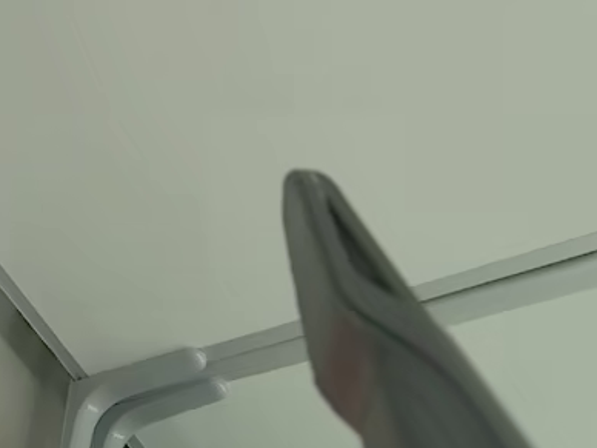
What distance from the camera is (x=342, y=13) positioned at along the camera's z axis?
735mm

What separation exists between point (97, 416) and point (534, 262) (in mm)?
575

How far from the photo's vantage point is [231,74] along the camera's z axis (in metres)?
0.755

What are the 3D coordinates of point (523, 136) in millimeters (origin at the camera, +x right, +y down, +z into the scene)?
(225, -91, 838)

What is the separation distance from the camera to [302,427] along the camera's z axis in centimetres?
108.9

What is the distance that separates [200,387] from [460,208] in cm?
39.9

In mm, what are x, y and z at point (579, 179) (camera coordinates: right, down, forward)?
(290, -49, 880)

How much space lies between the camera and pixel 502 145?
843 millimetres

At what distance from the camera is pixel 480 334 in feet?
3.242

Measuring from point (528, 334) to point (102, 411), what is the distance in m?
0.546

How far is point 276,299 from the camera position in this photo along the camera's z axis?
37.03 inches

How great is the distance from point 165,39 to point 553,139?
41.0 cm

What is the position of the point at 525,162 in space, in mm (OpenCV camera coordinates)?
(232, -66, 861)

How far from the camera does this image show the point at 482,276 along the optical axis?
0.953m

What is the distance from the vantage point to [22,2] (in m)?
0.672

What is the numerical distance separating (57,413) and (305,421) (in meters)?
0.349

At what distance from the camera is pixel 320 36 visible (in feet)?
2.445

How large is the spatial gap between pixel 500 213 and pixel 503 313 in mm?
138
